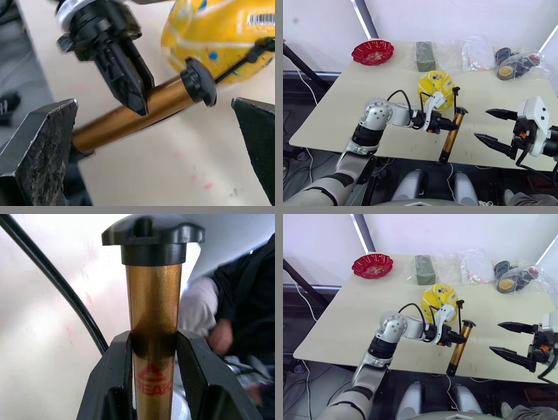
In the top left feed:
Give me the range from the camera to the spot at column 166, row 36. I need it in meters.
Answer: Somewhere near 0.31 m.
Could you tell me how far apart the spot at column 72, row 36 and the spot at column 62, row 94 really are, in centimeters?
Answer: roughly 18 cm
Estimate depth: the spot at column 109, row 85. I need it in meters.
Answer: Estimated at 0.19 m.
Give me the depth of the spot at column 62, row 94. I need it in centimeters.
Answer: Roughly 37 cm.
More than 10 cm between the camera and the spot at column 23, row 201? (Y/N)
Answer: N
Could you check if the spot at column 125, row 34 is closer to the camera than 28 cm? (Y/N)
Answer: Y
